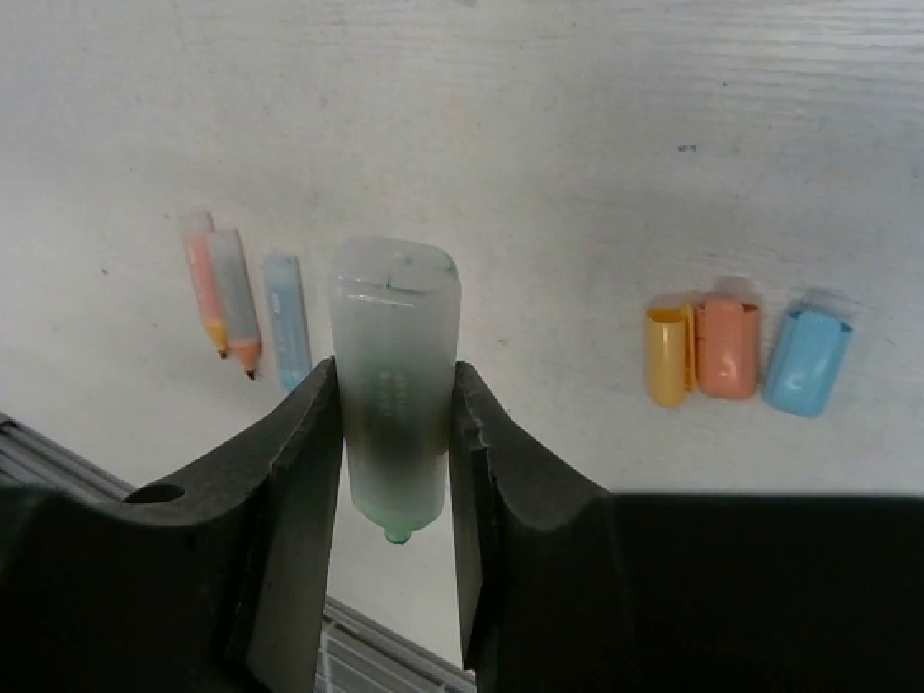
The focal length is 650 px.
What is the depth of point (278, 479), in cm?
8.3
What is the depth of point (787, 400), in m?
0.253
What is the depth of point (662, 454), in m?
0.306
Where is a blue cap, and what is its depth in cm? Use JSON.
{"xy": [809, 355], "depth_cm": 24.4}
